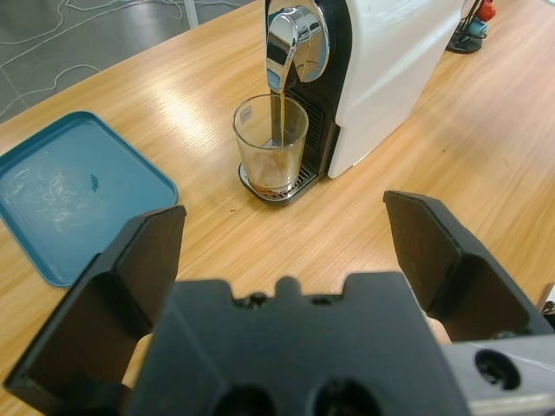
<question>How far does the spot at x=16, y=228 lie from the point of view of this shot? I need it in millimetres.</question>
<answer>303 mm or so.</answer>
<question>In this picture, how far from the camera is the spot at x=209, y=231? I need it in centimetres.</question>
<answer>Around 31.3 cm.</answer>
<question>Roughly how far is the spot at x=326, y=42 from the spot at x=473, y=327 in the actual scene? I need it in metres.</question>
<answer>Straight line: 0.196 m.</answer>
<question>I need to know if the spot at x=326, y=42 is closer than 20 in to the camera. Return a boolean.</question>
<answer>True</answer>
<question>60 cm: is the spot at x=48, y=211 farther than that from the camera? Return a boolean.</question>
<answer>False</answer>
